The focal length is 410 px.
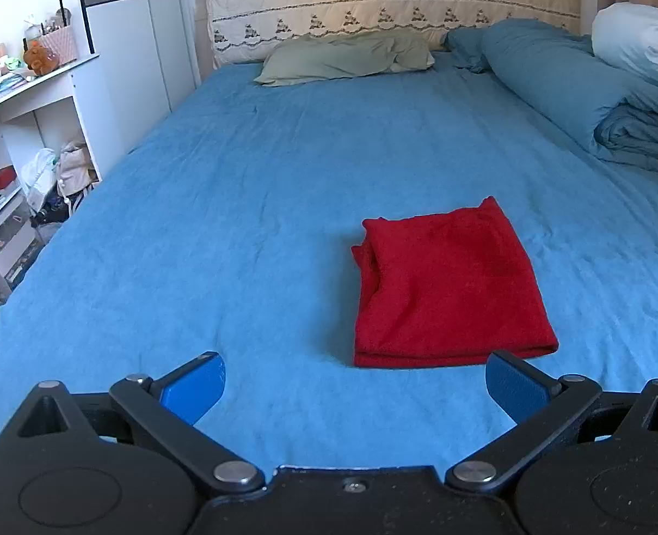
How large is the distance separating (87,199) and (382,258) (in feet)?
2.258

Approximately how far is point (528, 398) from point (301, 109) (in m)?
1.147

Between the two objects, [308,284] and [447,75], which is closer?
[308,284]

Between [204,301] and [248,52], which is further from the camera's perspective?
[248,52]

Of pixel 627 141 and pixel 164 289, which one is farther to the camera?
pixel 627 141

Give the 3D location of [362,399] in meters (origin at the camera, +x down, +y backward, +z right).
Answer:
(0.134, -0.395, 0.033)

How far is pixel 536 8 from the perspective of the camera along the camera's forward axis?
143.8cm

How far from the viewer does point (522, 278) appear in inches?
17.90

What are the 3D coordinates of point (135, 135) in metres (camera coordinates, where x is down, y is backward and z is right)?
(-0.486, -1.330, -0.732)

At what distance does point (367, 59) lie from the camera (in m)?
1.369

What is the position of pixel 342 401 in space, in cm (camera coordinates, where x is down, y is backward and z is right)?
(13.7, -39.6, 1.2)

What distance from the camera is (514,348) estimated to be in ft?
1.299

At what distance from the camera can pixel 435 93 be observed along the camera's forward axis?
3.772 feet

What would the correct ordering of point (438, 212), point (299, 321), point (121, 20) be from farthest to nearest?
point (121, 20) > point (438, 212) > point (299, 321)

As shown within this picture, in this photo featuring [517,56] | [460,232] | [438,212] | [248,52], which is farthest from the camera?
[248,52]

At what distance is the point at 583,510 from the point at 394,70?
1.541 m

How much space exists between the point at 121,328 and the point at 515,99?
1172mm

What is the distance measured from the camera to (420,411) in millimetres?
377

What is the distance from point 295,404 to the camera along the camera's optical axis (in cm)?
39.7

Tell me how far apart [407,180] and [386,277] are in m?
0.320

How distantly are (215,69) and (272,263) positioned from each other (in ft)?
5.472

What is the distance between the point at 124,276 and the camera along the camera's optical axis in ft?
1.910

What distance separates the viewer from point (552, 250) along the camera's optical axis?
54.0cm
